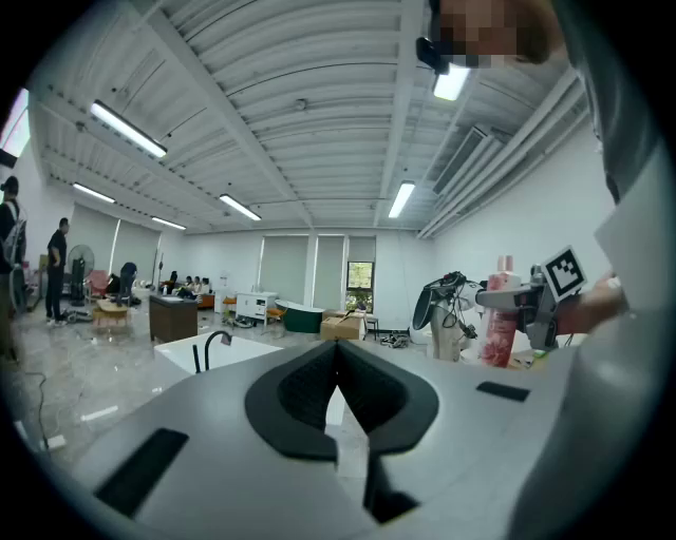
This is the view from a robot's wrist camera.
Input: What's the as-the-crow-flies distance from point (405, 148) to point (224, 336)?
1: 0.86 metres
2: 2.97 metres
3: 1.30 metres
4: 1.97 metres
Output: 2
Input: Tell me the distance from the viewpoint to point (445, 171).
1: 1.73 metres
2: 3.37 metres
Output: 1
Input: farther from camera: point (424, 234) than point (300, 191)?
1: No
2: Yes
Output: 2
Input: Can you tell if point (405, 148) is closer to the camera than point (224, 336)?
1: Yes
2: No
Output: 2
